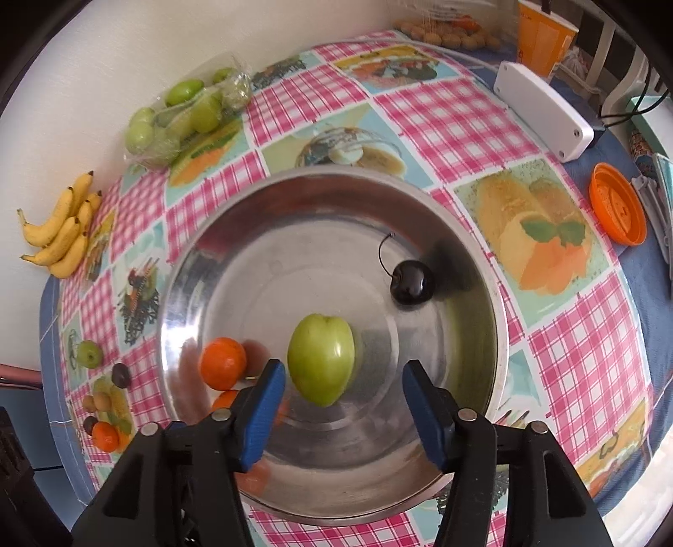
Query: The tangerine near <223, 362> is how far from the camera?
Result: 14.9 centimeters.
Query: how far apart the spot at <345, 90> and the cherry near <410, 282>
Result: 22.4 centimeters.
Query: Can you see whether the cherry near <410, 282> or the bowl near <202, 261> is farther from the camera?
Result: The bowl.
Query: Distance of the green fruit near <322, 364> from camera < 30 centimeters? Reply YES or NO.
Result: YES.
